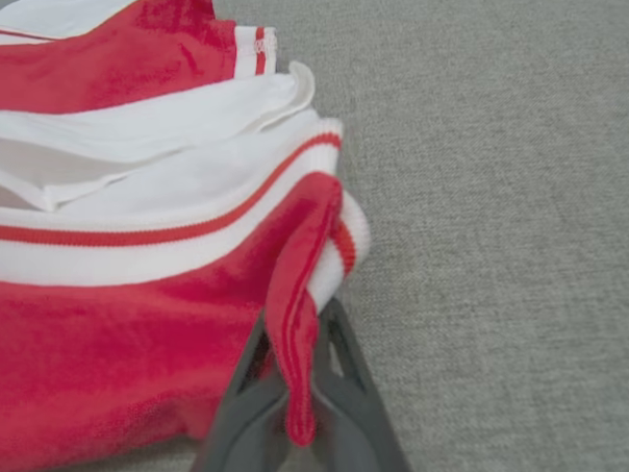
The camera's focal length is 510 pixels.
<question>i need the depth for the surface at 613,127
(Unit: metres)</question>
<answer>0.165m</answer>
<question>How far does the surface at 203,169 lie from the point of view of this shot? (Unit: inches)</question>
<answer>5.4in</answer>
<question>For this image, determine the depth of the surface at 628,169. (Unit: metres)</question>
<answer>0.152m</answer>
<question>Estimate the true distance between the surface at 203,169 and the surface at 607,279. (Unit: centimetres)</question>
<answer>10.5cm</answer>
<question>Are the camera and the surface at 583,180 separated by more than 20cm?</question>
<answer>no</answer>
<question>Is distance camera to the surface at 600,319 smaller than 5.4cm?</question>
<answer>no</answer>
